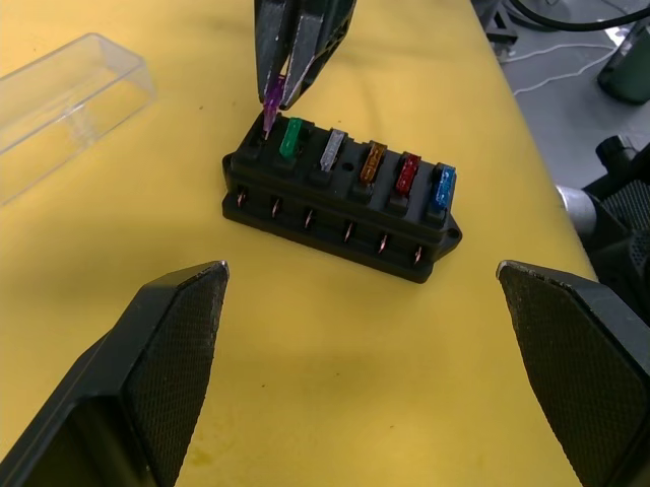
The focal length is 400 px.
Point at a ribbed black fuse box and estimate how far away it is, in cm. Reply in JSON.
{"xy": [371, 205], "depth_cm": 16.0}
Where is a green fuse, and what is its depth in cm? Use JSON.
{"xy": [289, 142], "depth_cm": 16.2}
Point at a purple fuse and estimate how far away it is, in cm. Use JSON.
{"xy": [274, 95], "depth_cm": 14.8}
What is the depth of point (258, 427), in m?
0.130
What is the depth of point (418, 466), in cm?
13.0
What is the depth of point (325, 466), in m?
0.127
